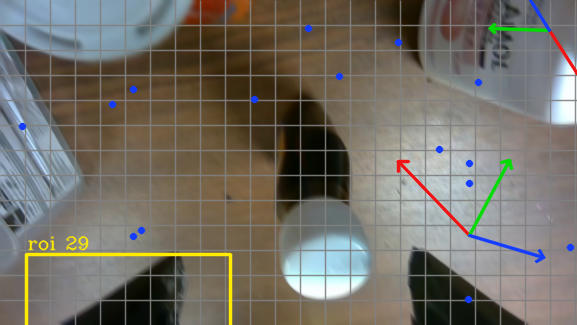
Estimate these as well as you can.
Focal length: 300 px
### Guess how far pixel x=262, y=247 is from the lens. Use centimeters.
23.3cm

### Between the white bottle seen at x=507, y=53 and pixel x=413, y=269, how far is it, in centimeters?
8.0cm

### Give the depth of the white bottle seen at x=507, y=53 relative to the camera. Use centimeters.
10.1cm

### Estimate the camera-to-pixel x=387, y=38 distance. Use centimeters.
16.7cm

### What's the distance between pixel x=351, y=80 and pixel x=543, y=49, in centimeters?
9.9cm

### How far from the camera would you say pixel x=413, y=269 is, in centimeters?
9.2cm

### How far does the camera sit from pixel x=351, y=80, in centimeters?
17.7cm

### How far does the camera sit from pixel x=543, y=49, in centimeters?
8.8cm

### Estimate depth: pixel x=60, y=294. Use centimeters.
24.9cm

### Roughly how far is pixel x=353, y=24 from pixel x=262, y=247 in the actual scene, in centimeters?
16.9cm

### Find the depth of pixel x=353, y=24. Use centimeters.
16.3cm

